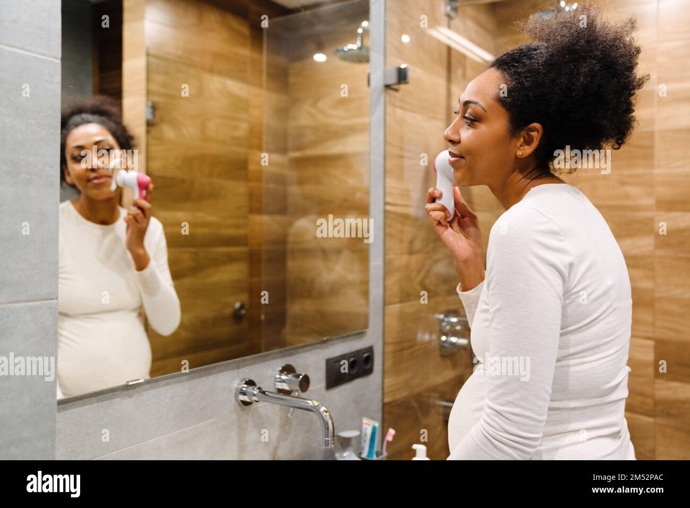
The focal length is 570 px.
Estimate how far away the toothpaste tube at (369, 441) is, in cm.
147.5
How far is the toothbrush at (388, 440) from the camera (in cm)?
156.8
